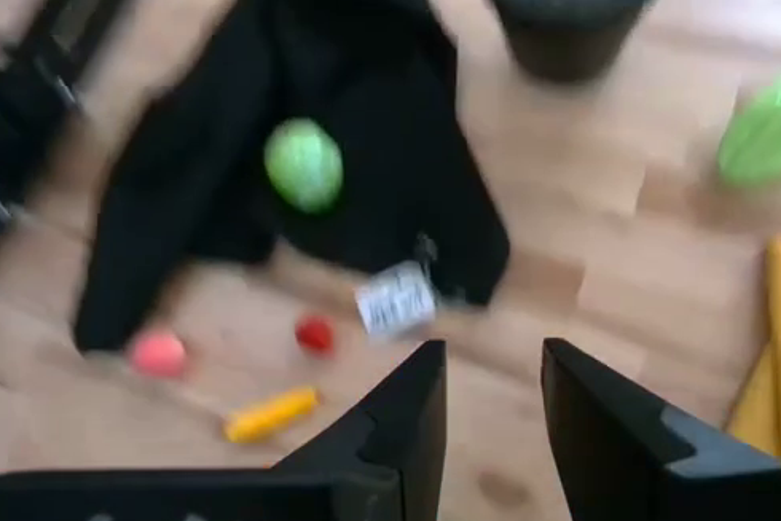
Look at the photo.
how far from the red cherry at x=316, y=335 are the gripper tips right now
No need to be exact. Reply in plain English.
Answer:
About 25 centimetres.
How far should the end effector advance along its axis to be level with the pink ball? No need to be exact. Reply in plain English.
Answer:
About 21 centimetres along the axis.
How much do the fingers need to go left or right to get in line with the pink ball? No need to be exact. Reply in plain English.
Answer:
My estimate is 21 centimetres left.
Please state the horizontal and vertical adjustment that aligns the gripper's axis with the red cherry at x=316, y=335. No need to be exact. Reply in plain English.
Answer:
It's 10 centimetres left and 10 centimetres down in the gripper's frame.
